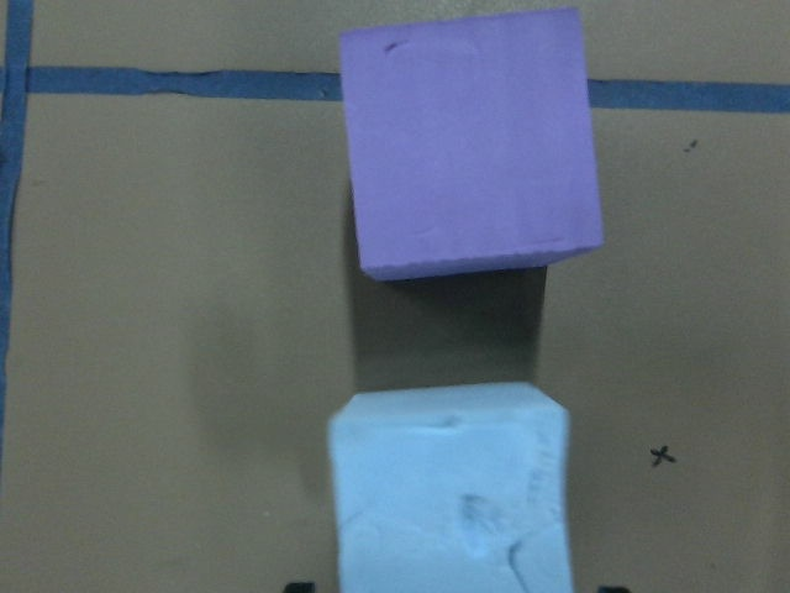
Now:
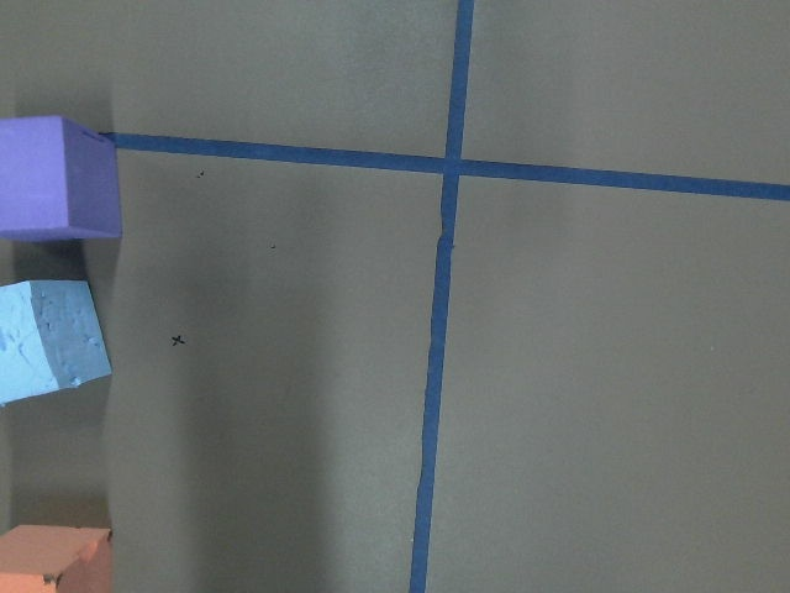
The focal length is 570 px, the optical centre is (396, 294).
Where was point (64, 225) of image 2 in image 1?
[592, 245]
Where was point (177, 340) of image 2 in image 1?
[660, 455]
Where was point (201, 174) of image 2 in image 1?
[692, 146]
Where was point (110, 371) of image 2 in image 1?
hidden
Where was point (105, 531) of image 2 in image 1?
out of view
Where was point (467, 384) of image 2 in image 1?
out of view
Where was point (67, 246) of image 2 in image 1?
[447, 288]
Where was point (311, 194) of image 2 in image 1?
out of view
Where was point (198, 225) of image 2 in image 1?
[689, 239]
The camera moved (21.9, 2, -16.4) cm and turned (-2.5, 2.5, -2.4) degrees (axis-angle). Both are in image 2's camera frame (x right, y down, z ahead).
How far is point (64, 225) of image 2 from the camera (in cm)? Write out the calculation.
Match in image 1: (592, 245)
Lens distortion: small
Without the rotation = (592, 245) rotated by (2.5, -2.5, 2.4) degrees = (568, 228)
Shift in x = 568 − 64 = 504 px
Pixels from centre = 568 − 396 = 172 px
Depth = (focal length × move right − pixels from centre × move ahead) / shift = (570 × 21.9 − 172 × (-16.4)) / 504 = (12483 − (-2820.8)) / 504 = 15303.8 / 504 = 30.4 cm
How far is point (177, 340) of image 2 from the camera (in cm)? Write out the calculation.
Match in image 1: (660, 455)
Lens distortion: small
Without the rotation = (660, 455) rotated by (2.5, -2.5, 2.4) degrees = (621, 436)
Shift in x = 621 − 177 = 444 px
Pixels from centre = 621 − 396 = 225 px
Depth = (focal length × move right − pixels from centre × move ahead) / shift = (570 × 21.9 − 225 × (-16.4)) / 444 = (12483 − (-3690)) / 444 = 16173 / 444 = 36.4 cm
